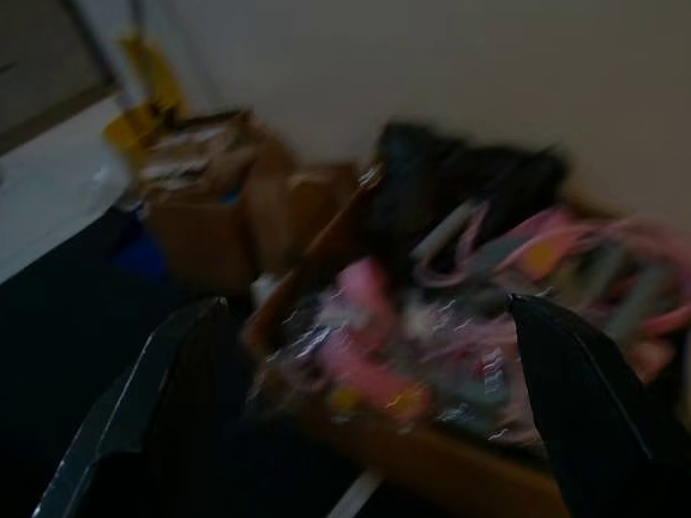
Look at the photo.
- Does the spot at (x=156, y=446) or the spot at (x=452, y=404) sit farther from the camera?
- the spot at (x=452, y=404)
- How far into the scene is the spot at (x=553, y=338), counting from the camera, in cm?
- 9.3 centimetres
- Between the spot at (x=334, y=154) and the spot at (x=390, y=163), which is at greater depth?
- the spot at (x=334, y=154)
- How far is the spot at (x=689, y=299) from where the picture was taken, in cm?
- 52.6 centimetres
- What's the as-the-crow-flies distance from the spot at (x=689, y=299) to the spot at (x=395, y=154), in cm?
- 40.4 centimetres
